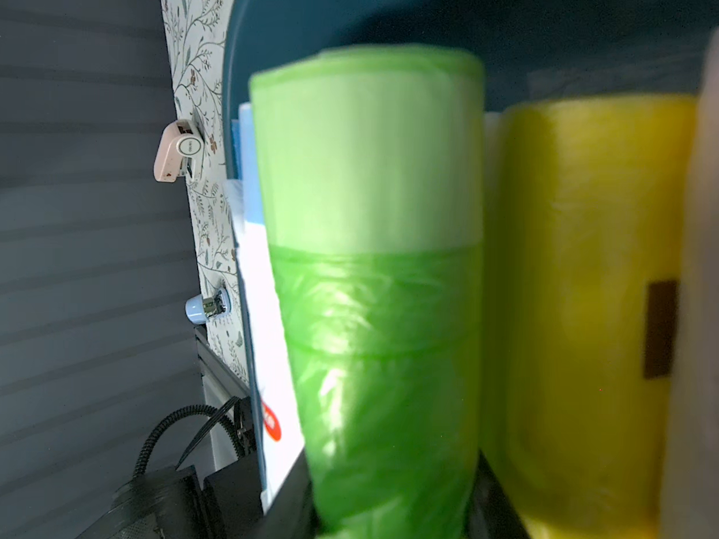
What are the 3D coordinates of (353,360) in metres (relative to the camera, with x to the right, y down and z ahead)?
(-0.001, 0.013, 0.064)

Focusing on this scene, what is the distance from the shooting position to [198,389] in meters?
0.650

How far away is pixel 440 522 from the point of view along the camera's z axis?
0.226 ft

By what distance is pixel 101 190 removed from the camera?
1.741 ft

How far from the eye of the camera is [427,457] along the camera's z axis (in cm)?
6.6

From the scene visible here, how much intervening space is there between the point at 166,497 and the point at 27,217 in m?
0.377

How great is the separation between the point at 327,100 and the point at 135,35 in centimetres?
60.7

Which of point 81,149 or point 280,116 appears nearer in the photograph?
point 280,116

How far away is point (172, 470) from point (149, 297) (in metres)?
0.314

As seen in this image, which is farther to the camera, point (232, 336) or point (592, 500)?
point (232, 336)

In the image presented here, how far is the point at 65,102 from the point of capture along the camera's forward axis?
49.4cm

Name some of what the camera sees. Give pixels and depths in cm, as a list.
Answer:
- yellow roll (579,287): 7.5 cm

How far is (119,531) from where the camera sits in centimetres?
29.3

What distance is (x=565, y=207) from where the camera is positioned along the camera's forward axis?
0.243 ft

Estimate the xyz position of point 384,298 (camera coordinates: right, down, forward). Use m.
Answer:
(0.004, 0.004, 0.061)

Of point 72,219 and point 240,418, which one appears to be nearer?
point 240,418

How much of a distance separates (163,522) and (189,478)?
3.4 cm

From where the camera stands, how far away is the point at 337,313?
0.063 m
